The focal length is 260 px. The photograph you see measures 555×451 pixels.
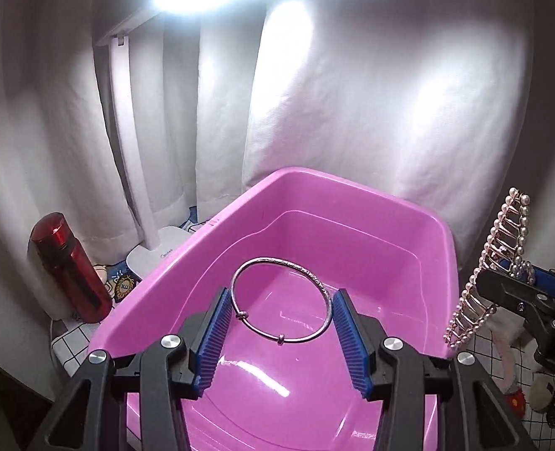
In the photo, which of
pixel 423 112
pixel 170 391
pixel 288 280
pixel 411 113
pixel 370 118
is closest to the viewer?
pixel 170 391

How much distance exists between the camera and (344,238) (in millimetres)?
379

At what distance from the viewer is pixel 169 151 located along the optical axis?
0.43 meters

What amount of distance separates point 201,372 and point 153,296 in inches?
5.86

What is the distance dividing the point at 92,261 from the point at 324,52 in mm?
537

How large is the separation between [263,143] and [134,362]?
29.1 centimetres

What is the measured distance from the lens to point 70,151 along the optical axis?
0.28 m

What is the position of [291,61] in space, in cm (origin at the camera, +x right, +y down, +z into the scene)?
(1.5, -18.9, 25.3)

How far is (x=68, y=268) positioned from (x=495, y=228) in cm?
45.1

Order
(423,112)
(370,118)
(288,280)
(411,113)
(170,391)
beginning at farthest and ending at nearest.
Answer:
(288,280) > (370,118) > (411,113) > (423,112) > (170,391)

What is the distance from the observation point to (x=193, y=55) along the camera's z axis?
368 mm

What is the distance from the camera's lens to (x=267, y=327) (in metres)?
0.36

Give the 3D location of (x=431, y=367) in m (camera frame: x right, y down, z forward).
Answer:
(0.051, 0.047, 0.064)

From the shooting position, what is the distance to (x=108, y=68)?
9.67 inches

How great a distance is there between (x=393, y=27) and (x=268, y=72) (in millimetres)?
180

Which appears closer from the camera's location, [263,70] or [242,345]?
[263,70]

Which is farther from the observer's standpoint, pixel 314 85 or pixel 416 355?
pixel 314 85

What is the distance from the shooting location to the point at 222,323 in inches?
3.94

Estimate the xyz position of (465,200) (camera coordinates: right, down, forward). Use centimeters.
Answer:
(23.0, -3.1, 25.2)

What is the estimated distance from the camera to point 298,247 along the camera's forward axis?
1.387 feet

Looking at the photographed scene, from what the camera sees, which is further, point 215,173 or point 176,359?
point 215,173

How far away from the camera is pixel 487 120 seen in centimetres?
18.7

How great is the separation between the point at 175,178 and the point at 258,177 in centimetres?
22.1
